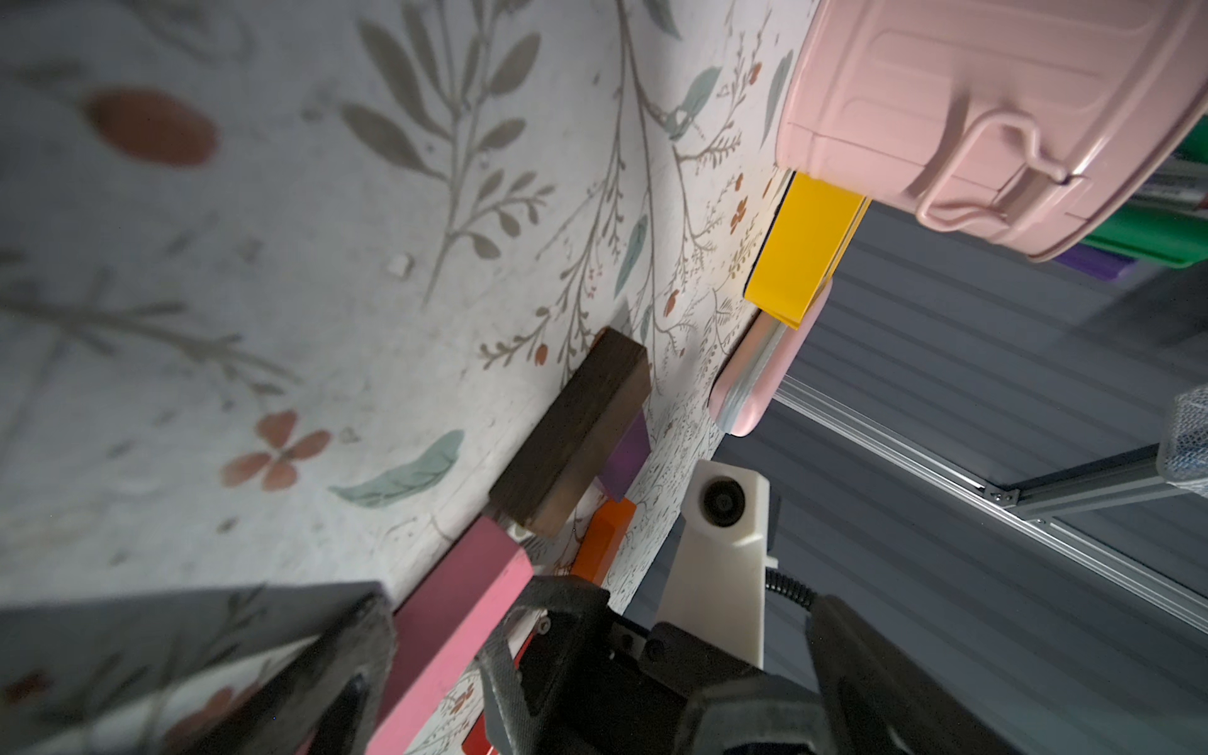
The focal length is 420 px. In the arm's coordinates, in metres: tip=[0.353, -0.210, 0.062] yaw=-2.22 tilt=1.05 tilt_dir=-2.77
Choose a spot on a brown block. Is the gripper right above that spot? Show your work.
Brown block: at (538, 489)
Spot straight below the gripper: (464, 507)
Gap right in the image: about 0.015 m
Gap up in the image: about -0.002 m
Image right, in the arm's axes = (cos(yaw), sin(yaw)) = (cos(-2.22), sin(-2.22)) = (-0.605, -0.797)
Image up, in the arm's axes = (-sin(yaw), cos(yaw)) = (0.797, -0.605)
Move = gap right * image right + gap up * image up = 0.015 * (-0.605, -0.797) + (-0.002) * (0.797, -0.605) = (-0.011, -0.011) m
Goal = tip + move = (0.353, -0.210) + (-0.011, -0.011) = (0.342, -0.221) m
Length of the move = sqrt((-0.011)^2 + (-0.011)^2) = 0.016 m
Lined up (within 0.02 m)? 0.016 < 0.02, so yes
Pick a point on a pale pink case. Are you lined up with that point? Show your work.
Pale pink case: at (1000, 116)
Spot straight below the gripper: (464, 507)
Gap right in the image: about 0.177 m
Gap up in the image: about 0.044 m
Image right, in the arm's axes = (cos(yaw), sin(yaw)) = (cos(-2.22), sin(-2.22)) = (-0.605, -0.797)
Image up, in the arm's axes = (-sin(yaw), cos(yaw)) = (0.797, -0.605)
Move = gap right * image right + gap up * image up = 0.177 * (-0.605, -0.797) + 0.044 * (0.797, -0.605) = (-0.072, -0.168) m
Goal = tip + move = (0.353, -0.210) + (-0.072, -0.168) = (0.281, -0.378) m
Length of the move = sqrt((-0.072)^2 + (-0.168)^2) = 0.183 m
Lined up (within 0.02 m)? 0.183 >= 0.02, so no
